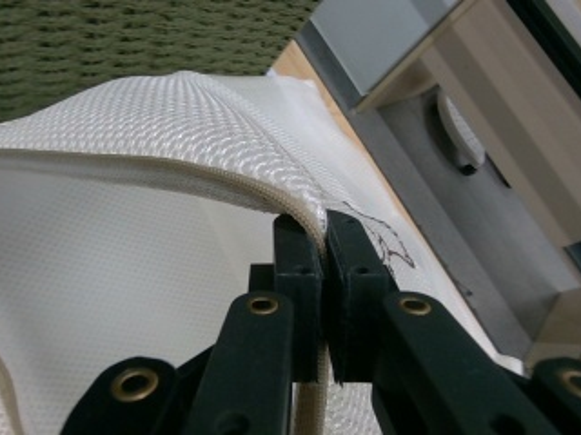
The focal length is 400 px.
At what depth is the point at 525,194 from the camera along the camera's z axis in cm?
128.0

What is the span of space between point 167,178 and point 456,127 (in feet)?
5.913

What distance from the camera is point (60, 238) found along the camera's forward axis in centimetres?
23.6

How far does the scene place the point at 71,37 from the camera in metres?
0.224

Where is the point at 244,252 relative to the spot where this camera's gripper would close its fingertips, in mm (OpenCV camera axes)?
(-40, 20, 183)

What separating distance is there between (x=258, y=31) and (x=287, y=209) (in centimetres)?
27.1

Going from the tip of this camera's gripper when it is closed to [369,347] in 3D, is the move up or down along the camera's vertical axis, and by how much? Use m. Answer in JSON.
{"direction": "down", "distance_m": 0.019}

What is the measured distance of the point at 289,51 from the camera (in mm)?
487

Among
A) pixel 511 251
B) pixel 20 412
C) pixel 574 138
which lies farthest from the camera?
pixel 511 251

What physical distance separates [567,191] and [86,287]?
1360 millimetres

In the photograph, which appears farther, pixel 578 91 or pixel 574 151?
pixel 574 151

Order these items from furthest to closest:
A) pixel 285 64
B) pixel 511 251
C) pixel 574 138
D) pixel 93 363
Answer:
pixel 511 251
pixel 574 138
pixel 285 64
pixel 93 363

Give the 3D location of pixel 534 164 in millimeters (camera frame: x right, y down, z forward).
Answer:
(753, -166, 1233)

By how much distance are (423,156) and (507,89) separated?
1.573ft

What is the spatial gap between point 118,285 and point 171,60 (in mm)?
171

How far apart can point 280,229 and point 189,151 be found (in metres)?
0.035

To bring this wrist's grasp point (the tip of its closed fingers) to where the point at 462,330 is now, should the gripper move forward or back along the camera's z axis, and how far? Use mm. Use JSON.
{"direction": "back", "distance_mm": 48}

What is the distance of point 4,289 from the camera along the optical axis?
8.40 inches

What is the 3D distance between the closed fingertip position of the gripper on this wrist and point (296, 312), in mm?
36

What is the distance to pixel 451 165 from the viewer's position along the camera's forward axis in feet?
5.721

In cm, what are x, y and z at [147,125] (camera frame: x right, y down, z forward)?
(-4.3, -2.8, 11.8)

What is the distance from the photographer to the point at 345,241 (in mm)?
90

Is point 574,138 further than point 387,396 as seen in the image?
Yes

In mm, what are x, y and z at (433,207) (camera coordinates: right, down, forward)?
(553, -39, 1551)

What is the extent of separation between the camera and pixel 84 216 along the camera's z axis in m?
0.247

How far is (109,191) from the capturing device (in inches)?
10.28

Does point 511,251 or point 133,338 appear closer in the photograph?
point 133,338
